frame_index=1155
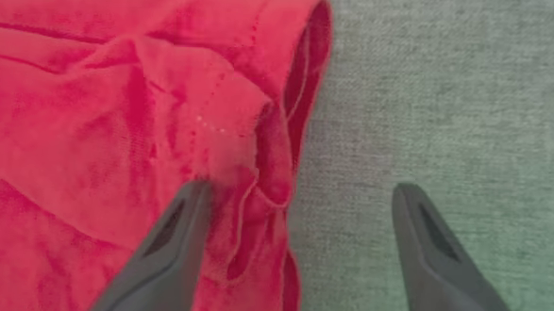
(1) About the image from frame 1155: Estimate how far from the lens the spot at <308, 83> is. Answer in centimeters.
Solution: Roughly 12.1 cm.
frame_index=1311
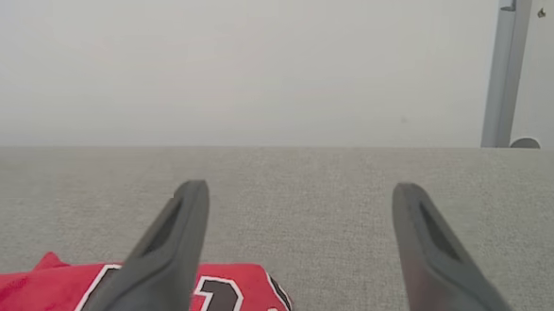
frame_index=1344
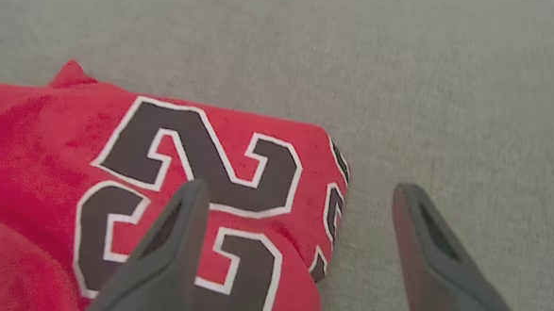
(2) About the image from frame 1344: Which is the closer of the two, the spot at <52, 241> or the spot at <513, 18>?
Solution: The spot at <52, 241>.
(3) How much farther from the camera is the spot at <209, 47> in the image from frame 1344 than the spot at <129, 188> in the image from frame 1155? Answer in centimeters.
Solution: 19.2 cm.
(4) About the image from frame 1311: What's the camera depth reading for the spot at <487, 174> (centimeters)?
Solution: Roughly 37.1 cm.
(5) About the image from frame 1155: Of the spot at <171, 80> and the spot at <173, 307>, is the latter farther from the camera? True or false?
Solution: False.
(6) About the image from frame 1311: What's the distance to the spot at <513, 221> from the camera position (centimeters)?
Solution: Roughly 31.9 cm.
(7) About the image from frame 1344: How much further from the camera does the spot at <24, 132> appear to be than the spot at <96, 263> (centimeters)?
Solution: Roughly 3.5 cm.
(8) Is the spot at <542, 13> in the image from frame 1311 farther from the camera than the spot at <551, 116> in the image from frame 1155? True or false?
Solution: True.
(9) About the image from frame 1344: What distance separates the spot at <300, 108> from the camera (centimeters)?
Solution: Roughly 27.9 cm.
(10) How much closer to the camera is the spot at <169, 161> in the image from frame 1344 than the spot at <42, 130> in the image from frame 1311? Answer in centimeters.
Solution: 50.5 cm.
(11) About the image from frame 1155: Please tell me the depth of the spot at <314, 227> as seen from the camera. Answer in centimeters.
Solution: Roughly 12.2 cm.
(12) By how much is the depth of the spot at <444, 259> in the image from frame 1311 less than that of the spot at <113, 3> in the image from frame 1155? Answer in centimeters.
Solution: 4.4 cm.
